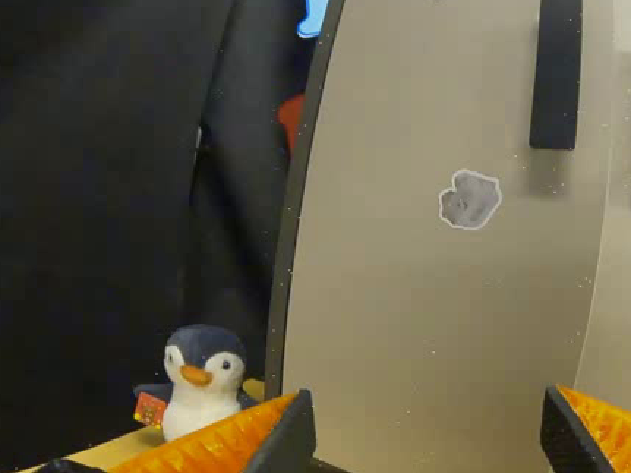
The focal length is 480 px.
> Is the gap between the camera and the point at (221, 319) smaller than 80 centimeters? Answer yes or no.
No.
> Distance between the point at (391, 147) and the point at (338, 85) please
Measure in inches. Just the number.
3.4
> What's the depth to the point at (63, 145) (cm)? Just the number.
71.8
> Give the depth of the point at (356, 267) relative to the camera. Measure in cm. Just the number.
36.9
